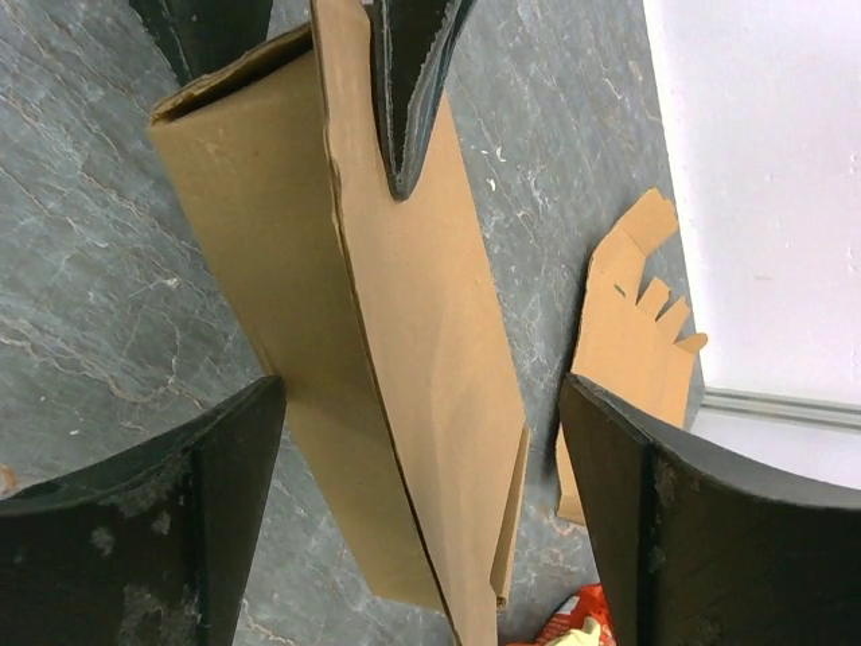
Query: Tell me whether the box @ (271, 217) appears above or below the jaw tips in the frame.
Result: The box @ (271, 217) appears above the jaw tips in the frame.
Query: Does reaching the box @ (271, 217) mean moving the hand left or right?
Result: The answer is left.
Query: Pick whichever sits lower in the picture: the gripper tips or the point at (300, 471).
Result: In the picture, the point at (300, 471) appears lower than the gripper tips.
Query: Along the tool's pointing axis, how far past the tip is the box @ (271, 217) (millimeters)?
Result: Approx. 14 mm.
